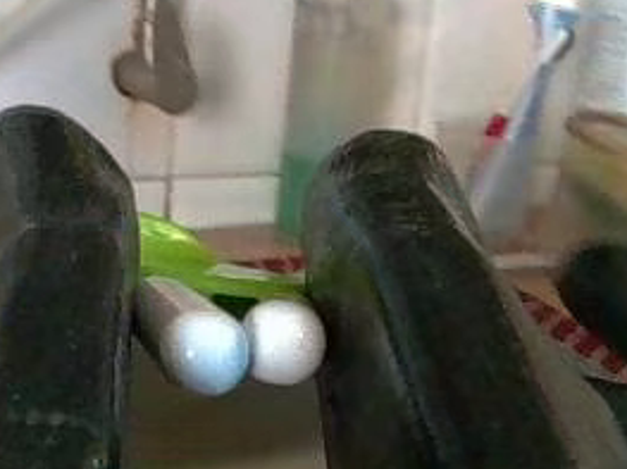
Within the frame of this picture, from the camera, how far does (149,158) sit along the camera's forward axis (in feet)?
2.040

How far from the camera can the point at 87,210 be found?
85 mm

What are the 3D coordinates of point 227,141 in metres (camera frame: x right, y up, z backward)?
(-0.059, 0.062, -0.647)

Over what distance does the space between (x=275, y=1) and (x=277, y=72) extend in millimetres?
48

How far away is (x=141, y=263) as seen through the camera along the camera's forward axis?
9.8 cm

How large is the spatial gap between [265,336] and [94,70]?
1.732ft

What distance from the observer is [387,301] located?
0.077m

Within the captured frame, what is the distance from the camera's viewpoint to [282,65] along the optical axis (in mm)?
650

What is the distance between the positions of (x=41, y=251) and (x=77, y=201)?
1.1cm

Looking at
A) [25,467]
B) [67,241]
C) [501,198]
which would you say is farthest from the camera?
[501,198]

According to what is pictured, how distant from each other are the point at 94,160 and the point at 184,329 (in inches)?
0.94

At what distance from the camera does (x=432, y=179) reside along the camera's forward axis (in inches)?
3.74

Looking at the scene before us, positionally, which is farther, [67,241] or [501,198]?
[501,198]

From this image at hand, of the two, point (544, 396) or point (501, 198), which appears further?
point (501, 198)

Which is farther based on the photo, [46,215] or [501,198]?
[501,198]

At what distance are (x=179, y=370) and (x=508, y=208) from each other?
598 mm

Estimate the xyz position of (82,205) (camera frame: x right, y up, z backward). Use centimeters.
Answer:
(-2.1, 0.2, -8.5)

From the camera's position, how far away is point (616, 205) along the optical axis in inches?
24.02

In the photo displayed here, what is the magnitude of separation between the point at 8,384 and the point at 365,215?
0.038 meters

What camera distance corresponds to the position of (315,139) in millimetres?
622

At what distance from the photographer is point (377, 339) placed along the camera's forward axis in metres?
0.076

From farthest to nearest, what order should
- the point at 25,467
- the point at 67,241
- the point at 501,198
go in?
1. the point at 501,198
2. the point at 67,241
3. the point at 25,467

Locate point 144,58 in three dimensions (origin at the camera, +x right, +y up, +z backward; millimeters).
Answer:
(-99, 102, -549)
